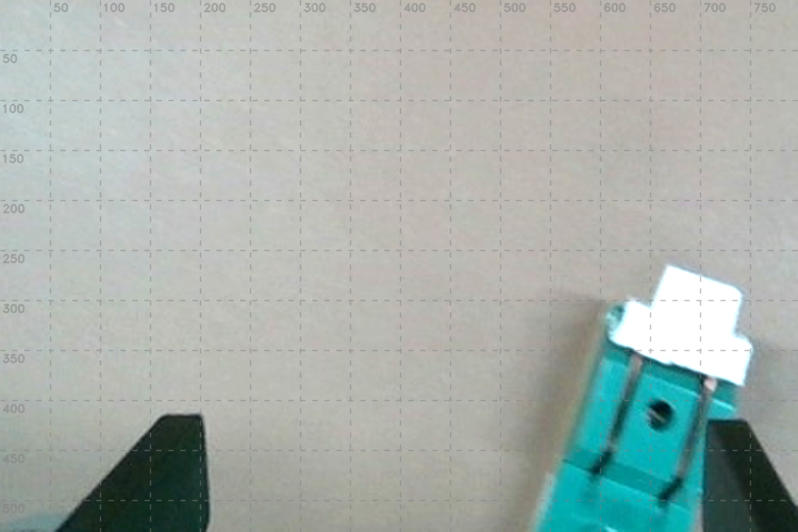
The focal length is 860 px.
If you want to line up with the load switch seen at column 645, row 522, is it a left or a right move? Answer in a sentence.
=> To line up with the load switch seen at column 645, row 522, the gripper must shift right.
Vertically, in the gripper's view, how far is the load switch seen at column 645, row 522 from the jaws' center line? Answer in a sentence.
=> The tool-frame vertical offset from the gripper line to the load switch seen at column 645, row 522 comes out to 5.8 cm down.
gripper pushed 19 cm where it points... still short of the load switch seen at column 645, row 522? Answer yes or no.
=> no
